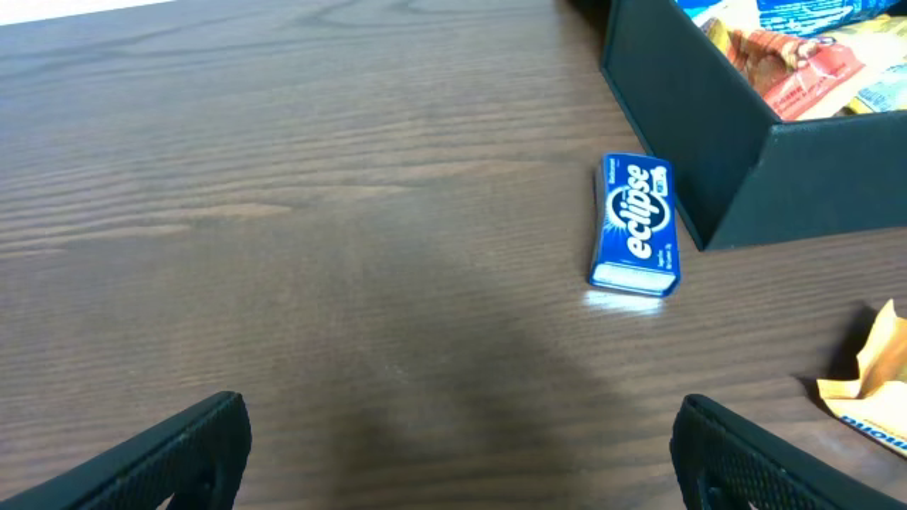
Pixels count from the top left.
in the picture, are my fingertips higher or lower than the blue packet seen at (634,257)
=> lower
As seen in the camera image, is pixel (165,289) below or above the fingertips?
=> above
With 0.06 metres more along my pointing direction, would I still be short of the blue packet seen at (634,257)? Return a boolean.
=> true
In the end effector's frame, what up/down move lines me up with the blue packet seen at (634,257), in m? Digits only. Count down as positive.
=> +0.022
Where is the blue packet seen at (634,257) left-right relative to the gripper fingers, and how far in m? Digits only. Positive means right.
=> +0.082
